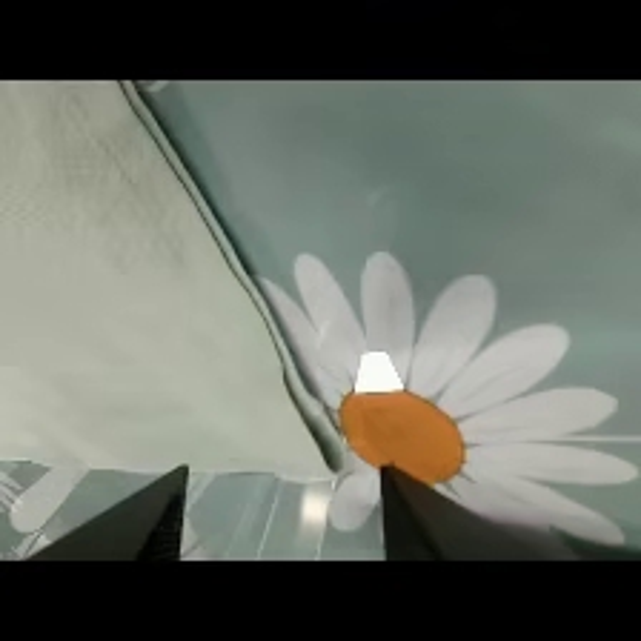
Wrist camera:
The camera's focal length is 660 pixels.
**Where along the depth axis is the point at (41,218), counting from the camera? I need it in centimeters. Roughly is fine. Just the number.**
22

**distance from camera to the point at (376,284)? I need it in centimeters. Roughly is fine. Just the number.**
17

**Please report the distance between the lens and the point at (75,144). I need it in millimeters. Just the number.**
189

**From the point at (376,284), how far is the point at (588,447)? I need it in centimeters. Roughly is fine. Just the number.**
7

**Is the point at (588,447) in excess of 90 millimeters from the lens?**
Yes.

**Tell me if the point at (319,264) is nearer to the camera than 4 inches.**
No.

